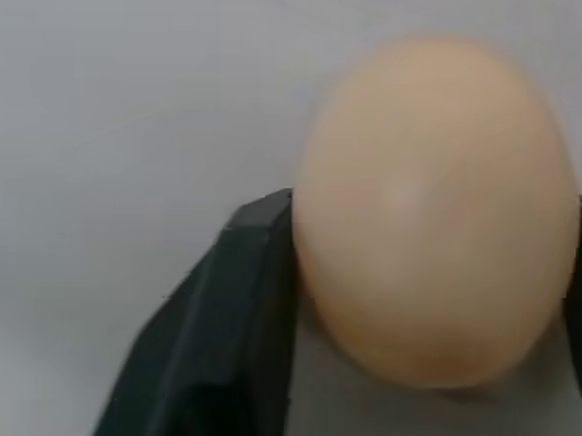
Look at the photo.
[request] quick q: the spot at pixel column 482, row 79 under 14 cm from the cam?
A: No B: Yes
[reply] B
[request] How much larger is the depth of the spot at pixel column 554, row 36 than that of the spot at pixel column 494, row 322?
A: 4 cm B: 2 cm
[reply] A
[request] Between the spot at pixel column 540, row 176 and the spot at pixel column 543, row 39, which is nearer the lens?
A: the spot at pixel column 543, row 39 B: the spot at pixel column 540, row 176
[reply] B
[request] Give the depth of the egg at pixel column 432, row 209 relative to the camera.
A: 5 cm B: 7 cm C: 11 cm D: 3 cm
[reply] B
